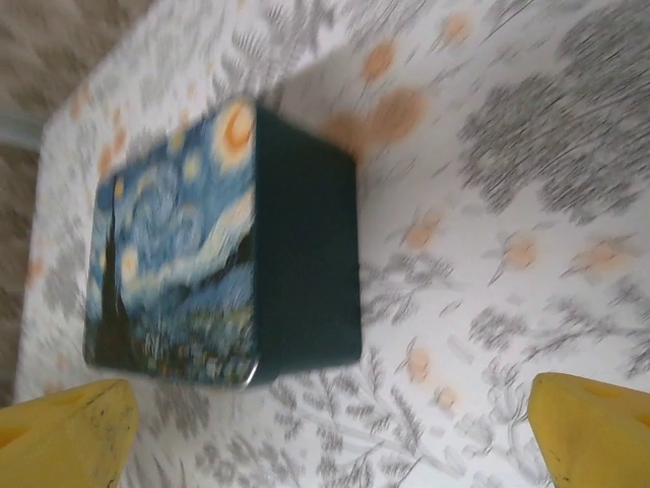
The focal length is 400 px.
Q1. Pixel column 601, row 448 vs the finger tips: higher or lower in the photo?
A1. lower

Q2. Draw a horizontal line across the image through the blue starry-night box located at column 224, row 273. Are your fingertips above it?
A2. no

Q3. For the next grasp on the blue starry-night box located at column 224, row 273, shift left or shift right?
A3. left

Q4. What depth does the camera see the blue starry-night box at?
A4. approx. 16.9 centimetres

